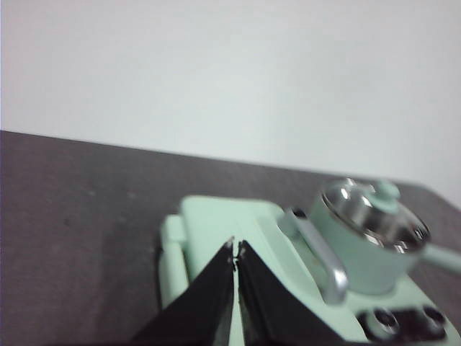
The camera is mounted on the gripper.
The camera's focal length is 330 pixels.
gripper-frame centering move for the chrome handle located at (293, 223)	right by 2.9 in, down by 5.6 in
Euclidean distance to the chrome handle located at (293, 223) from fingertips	12.5 in
